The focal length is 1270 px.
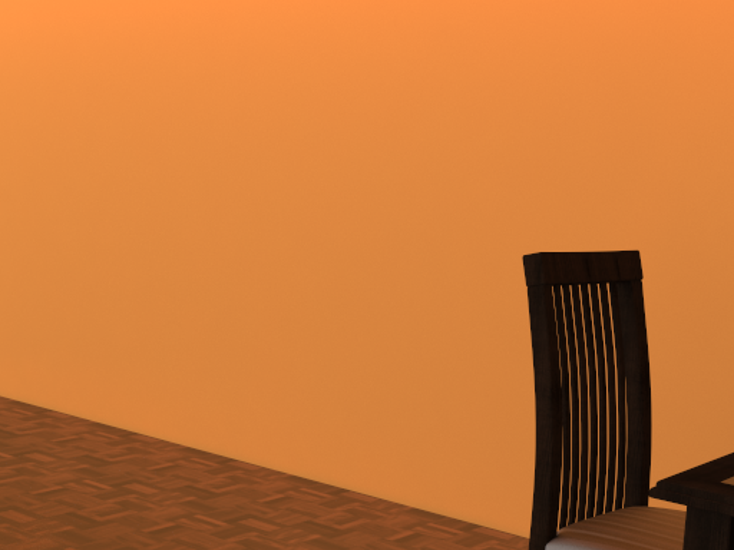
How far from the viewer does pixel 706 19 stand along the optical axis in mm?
2903

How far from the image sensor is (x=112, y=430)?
404 centimetres

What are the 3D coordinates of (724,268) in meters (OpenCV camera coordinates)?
(0.79, -0.01, 2.90)

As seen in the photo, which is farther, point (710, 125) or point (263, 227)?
point (263, 227)

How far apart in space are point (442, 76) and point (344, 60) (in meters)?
0.32

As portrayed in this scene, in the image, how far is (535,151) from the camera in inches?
124

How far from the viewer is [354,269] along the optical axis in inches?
138

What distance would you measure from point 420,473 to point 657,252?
2.89 ft

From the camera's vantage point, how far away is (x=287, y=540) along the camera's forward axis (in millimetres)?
3026

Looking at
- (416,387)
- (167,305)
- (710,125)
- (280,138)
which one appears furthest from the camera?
(167,305)

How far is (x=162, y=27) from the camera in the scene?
3.90 meters

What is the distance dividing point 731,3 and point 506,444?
3.87 ft

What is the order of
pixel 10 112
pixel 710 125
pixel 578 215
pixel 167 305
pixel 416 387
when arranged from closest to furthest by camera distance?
pixel 710 125
pixel 578 215
pixel 416 387
pixel 167 305
pixel 10 112

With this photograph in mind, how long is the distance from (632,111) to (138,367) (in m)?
1.81

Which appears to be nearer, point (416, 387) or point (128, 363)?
point (416, 387)

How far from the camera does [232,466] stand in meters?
3.70

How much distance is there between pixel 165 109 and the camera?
12.8ft

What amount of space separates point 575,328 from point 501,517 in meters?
1.44

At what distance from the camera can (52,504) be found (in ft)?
10.4

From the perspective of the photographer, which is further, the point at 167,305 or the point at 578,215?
the point at 167,305

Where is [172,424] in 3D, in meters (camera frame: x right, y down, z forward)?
(-0.61, 0.47, 3.93)

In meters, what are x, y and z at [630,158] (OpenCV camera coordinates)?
(0.61, -0.27, 3.02)

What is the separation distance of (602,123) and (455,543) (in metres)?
1.07
